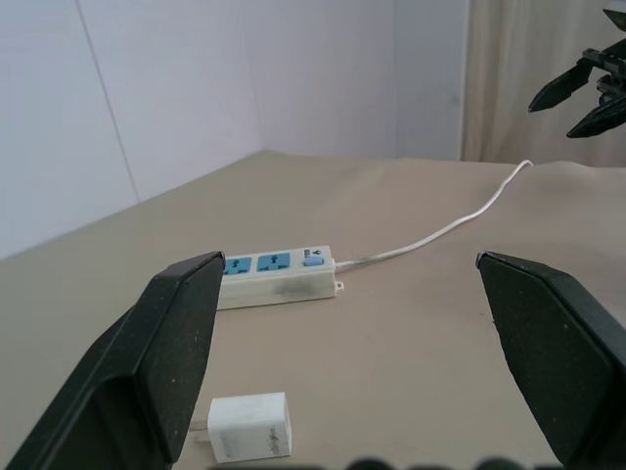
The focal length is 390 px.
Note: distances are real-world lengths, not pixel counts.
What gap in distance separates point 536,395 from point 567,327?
0.020 metres

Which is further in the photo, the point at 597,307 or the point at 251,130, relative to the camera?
the point at 251,130

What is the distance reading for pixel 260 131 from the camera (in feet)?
3.070

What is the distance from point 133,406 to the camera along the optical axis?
0.061 metres

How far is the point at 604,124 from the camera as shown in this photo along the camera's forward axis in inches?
14.32

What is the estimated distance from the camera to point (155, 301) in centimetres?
7.0

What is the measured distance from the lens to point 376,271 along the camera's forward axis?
40.0cm

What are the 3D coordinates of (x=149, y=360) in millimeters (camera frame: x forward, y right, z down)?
(61, -26, 20)

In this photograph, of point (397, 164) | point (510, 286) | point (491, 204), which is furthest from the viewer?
point (397, 164)

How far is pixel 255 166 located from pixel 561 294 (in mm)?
813

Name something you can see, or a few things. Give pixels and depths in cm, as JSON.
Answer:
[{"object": "white charger", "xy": [250, 427], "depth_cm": 21.9}]

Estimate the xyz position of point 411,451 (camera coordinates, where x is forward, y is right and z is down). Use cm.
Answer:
(22.1, 5.7, 12.4)

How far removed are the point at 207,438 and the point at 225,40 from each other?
79.7 centimetres

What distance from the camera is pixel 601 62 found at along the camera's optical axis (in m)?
0.387

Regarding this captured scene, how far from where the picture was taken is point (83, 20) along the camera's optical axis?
0.585 metres

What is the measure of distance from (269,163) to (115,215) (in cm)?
34.0

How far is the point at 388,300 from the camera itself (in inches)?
14.02
